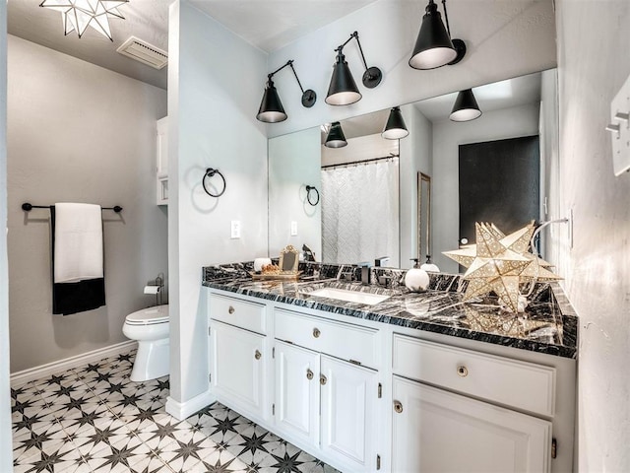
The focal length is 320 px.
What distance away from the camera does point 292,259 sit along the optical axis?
236 cm

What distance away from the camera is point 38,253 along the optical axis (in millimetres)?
2541

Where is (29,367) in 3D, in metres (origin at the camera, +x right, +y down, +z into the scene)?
(-2.22, 1.01, 2.51)

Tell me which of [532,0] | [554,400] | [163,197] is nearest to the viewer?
[554,400]

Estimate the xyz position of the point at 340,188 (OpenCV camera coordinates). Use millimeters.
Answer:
(173, -329, 2225)

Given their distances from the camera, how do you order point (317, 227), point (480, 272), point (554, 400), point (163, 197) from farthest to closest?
point (163, 197)
point (317, 227)
point (480, 272)
point (554, 400)

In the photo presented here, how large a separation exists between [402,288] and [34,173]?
287 cm

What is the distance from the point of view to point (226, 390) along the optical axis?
2.00 meters

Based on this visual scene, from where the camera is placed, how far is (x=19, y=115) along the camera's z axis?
2.43 meters

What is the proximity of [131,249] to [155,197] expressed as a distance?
0.57 metres

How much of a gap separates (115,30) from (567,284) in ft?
9.99

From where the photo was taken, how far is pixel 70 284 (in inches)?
103

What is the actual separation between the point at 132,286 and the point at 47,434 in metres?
1.42

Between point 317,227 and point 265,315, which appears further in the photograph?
point 317,227

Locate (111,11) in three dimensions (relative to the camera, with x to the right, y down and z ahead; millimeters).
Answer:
(-1271, -1406, 2018)

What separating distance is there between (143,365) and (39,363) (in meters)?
0.83

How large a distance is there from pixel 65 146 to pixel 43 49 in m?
0.74

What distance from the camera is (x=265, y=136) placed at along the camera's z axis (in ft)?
8.52

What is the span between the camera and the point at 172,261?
2.06m

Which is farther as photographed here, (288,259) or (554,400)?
(288,259)

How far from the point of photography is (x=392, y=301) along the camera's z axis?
60.9 inches

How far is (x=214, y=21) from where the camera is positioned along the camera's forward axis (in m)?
2.19
